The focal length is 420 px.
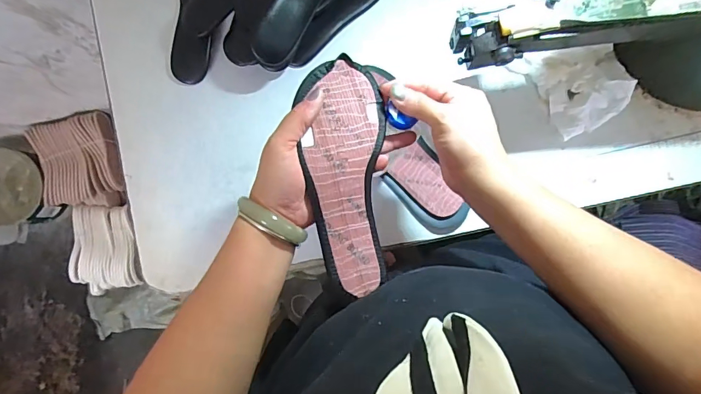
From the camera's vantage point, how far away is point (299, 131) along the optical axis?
1.170 ft

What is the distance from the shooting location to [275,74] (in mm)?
596

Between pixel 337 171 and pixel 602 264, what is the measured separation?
217 millimetres

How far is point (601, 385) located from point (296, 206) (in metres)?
0.250

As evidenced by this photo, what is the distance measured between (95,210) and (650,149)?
1.305m

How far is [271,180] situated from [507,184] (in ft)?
0.642

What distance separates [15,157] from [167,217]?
105.4 cm

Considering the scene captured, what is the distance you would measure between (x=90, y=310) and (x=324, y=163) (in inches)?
54.99

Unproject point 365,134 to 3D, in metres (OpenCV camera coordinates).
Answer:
(0.013, -0.057, 0.383)

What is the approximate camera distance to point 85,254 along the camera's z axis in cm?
119.3

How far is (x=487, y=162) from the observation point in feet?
1.142

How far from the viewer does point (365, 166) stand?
380 mm

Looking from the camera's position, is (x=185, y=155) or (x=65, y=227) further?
(x=65, y=227)

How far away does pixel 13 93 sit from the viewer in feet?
3.373

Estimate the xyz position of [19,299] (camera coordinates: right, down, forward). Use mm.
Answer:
(-1123, 347, 1426)

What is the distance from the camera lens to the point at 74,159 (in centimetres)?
114.7

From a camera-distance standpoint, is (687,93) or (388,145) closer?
(388,145)

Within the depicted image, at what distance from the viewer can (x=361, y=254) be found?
38.3 cm

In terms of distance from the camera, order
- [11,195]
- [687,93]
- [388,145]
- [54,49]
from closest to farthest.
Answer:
[388,145]
[687,93]
[54,49]
[11,195]

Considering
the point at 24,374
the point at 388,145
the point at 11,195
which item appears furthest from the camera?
the point at 24,374

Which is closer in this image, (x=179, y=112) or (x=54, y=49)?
(x=179, y=112)

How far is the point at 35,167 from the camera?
48.24 inches

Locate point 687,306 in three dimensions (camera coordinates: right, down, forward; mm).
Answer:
(216, 70, 269)
